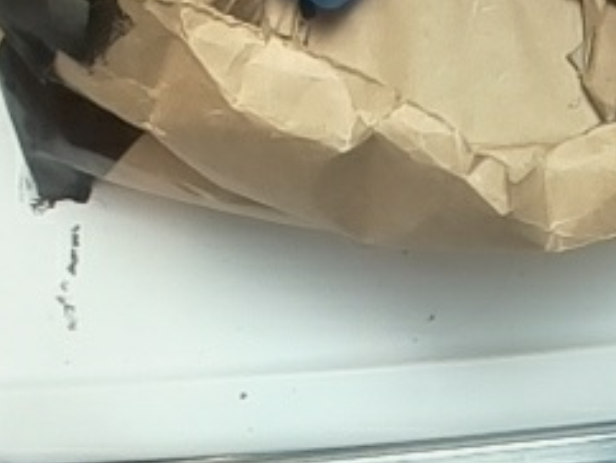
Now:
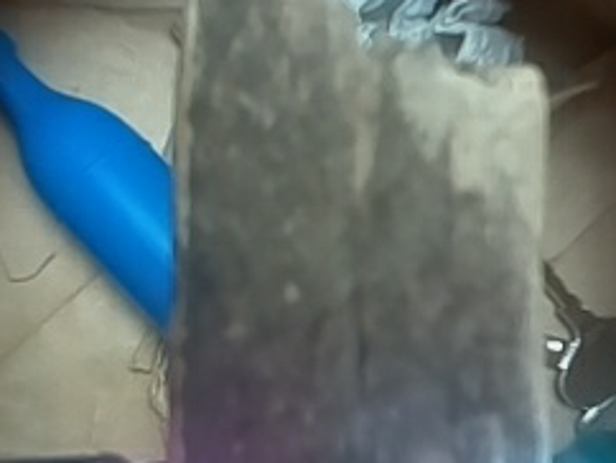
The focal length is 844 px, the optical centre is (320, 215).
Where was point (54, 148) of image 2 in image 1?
out of view
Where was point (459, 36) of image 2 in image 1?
out of view
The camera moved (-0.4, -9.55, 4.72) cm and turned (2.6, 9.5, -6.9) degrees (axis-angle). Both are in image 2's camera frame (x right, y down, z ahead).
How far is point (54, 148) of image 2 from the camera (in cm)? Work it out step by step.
In image 1: out of view, so can't triangulate
Depth ~ 22.0 cm
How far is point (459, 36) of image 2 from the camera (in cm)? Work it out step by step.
In image 1: out of view, so can't triangulate
Depth ~ 23.8 cm
